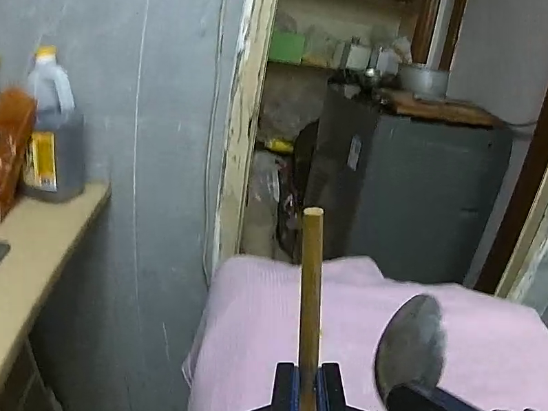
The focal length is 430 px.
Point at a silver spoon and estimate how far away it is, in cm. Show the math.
Pixel: (413, 339)
Edge pixels: (376, 351), (444, 351)
Span in pixels = 444 − 376 = 68 px
Actual span ≈ 3.2 cm
Distance from the camera = focal length × actual span / span in pixels = 430 × 3.2 / 68 = 20.2 cm
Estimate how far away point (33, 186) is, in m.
0.586
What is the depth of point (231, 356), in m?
0.414
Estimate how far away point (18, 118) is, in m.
0.505
